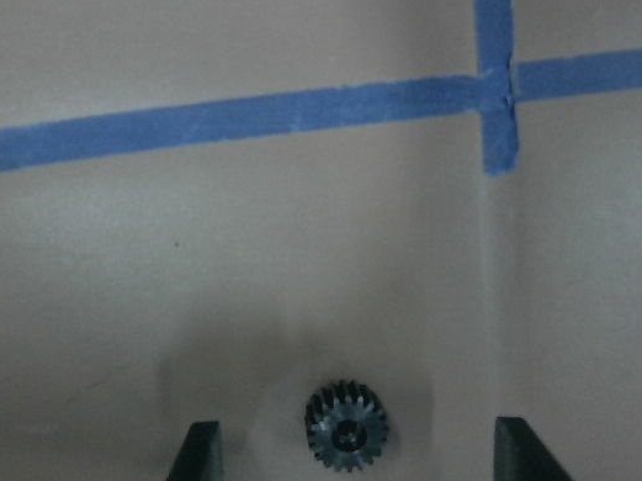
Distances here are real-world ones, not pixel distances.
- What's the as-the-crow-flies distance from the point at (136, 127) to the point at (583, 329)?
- Roughly 133 millimeters.
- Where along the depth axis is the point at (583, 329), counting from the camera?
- Looks like 163 millimeters.
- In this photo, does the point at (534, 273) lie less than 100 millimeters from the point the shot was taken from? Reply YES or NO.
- NO.
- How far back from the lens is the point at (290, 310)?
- The depth is 152 millimeters.
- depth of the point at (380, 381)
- Approximately 159 millimeters.
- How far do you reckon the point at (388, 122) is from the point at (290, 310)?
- Close to 55 millimeters.
